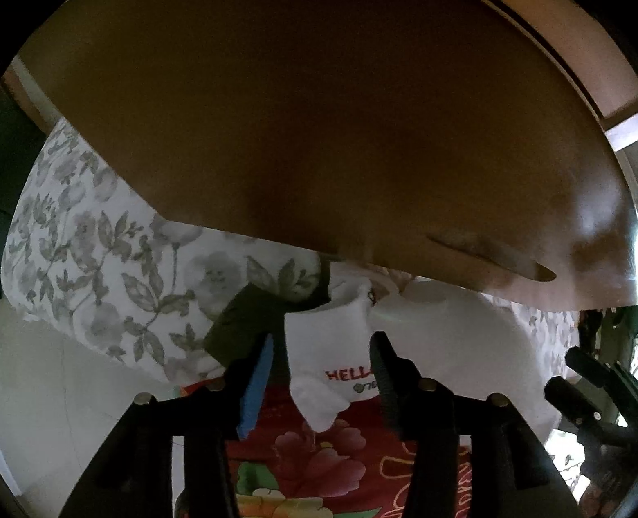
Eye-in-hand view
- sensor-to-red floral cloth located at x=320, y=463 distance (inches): 4.7
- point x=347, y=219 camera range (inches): 3.9
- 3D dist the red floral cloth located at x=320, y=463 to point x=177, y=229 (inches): 10.5
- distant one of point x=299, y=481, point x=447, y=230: point x=299, y=481
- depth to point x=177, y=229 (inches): 9.9
